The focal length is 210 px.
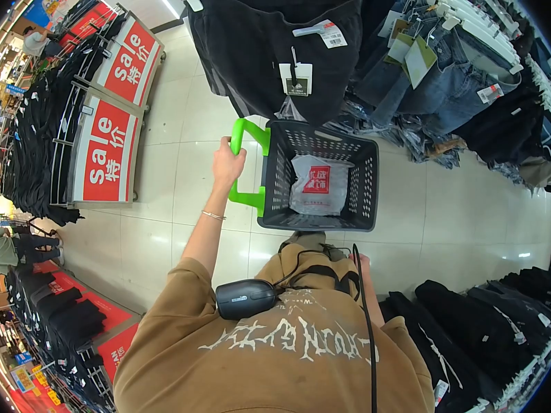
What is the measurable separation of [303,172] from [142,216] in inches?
46.20

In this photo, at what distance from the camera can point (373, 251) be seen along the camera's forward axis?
114.4 centimetres

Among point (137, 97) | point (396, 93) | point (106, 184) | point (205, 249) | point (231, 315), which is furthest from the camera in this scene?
point (137, 97)

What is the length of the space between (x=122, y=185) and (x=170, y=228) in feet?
1.513

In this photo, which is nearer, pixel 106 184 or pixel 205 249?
pixel 205 249

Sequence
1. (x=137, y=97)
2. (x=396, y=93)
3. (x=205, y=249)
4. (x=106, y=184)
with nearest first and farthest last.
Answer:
(x=205, y=249)
(x=396, y=93)
(x=106, y=184)
(x=137, y=97)

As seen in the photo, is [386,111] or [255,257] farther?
[255,257]

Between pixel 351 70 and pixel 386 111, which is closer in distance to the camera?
pixel 351 70

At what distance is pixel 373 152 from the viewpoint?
29.28 inches

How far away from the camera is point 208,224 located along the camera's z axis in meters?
0.392

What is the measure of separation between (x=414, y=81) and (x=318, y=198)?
0.813 m

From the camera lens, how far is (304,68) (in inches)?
15.66

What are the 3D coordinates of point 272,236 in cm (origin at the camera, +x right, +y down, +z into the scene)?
(-1.5, 18.9, 131.5)

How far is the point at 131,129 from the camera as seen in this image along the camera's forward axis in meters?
1.113

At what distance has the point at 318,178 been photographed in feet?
3.650

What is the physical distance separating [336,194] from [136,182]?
1.372m

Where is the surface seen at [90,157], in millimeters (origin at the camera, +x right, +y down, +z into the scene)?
(-1031, -281, 821)

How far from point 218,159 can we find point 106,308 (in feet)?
5.678

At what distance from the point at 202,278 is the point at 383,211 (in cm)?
108.1

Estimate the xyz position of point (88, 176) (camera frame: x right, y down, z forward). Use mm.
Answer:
(-1037, -172, 823)

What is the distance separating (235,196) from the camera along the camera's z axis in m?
0.509

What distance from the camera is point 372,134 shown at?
1062 millimetres

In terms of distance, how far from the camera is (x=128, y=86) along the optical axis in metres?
0.993
